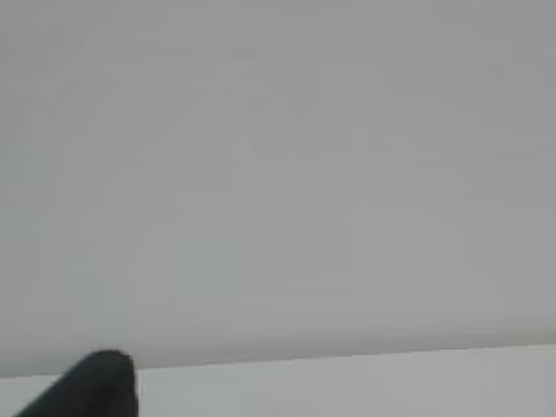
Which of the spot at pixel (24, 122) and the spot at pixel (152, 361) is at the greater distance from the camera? The spot at pixel (152, 361)
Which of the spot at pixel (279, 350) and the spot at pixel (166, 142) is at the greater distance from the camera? The spot at pixel (279, 350)
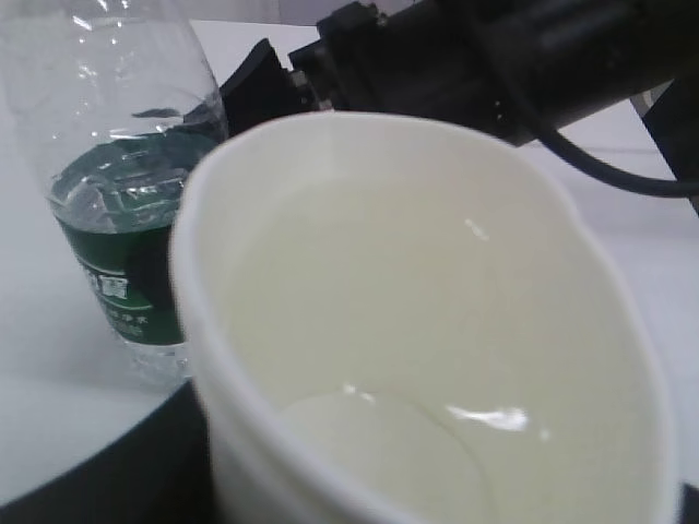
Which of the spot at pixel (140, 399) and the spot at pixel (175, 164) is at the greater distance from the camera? The spot at pixel (140, 399)
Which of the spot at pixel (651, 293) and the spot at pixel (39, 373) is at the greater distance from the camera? The spot at pixel (651, 293)
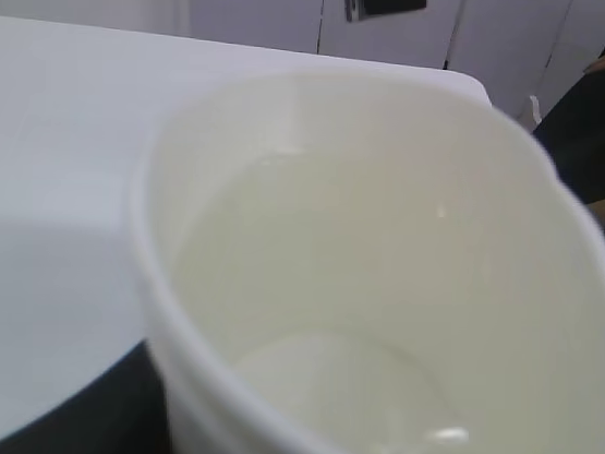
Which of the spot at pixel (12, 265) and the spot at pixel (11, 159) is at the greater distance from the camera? The spot at pixel (11, 159)
